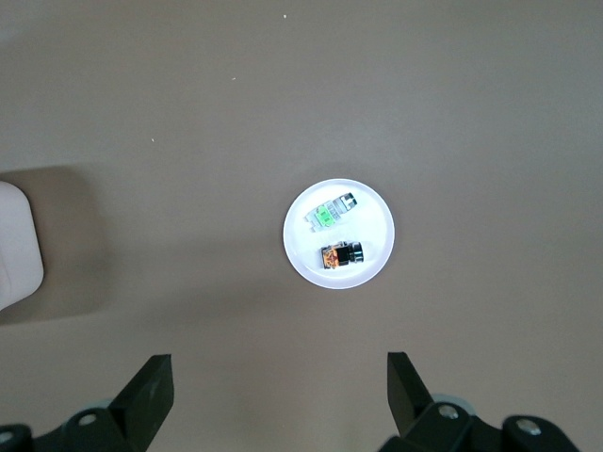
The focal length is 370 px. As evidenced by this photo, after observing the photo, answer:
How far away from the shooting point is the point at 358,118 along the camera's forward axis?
60.0 centimetres

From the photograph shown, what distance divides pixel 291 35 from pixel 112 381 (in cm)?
67.3

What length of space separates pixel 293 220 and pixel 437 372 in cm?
37.6

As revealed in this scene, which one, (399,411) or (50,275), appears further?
(50,275)

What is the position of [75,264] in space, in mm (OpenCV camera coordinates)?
(-392, 63, 623)

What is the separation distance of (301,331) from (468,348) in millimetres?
301

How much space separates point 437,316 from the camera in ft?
2.098

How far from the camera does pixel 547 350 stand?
2.127ft

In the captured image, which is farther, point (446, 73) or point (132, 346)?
point (132, 346)

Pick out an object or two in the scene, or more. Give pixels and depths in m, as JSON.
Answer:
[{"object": "white lidded box", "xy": [16, 248], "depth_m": 0.552}, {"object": "white plate", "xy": [374, 261], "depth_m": 0.621}, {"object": "orange switch", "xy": [340, 255], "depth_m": 0.598}]

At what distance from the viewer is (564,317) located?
64.2 cm

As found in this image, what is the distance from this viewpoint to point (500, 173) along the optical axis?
0.613m

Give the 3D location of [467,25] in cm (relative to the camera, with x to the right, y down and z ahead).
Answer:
(26.6, -32.7, 58.5)

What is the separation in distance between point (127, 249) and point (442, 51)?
2.034ft

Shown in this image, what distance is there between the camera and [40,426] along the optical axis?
65.5 centimetres

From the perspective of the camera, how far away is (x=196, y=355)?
64.3 centimetres

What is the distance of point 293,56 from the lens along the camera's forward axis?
589 mm
